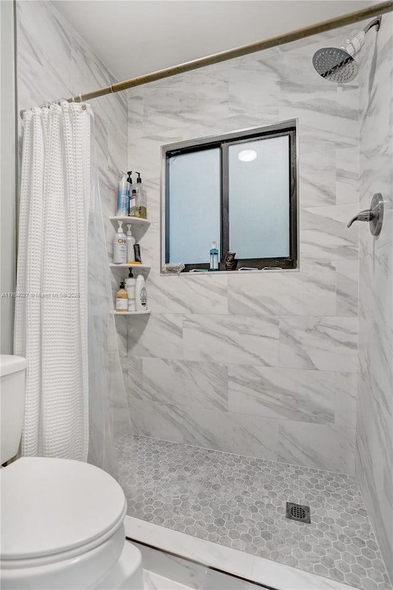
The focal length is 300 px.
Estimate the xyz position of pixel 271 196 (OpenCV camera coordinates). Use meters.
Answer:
(0.46, -0.61, 1.87)

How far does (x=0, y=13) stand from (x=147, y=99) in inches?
37.2

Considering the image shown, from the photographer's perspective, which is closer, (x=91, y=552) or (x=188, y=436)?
(x=91, y=552)

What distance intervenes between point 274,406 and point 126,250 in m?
1.34

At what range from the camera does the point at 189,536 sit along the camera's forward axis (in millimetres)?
1144

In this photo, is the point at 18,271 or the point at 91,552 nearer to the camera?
the point at 91,552

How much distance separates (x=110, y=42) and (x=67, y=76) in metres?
0.38

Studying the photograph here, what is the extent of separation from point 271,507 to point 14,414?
1.15 metres

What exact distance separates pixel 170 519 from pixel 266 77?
2343 mm

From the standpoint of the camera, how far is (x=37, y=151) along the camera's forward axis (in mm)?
1298

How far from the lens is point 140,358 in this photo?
82.6 inches

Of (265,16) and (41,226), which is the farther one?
(265,16)

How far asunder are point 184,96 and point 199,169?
0.47 metres

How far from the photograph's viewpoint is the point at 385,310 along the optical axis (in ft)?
3.70

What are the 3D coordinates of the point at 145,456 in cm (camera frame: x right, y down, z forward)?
(-30, 96, 180)

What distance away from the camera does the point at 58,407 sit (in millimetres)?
1248

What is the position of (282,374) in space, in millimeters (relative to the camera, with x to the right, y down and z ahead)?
(499, 458, 1749)

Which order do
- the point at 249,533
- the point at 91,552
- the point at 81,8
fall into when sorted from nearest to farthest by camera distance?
the point at 91,552 → the point at 249,533 → the point at 81,8

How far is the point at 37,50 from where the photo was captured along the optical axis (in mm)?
1452

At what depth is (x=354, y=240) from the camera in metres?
1.62

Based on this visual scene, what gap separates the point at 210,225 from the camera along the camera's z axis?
203 cm

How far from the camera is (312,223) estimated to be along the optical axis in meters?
1.69

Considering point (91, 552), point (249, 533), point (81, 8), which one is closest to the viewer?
point (91, 552)
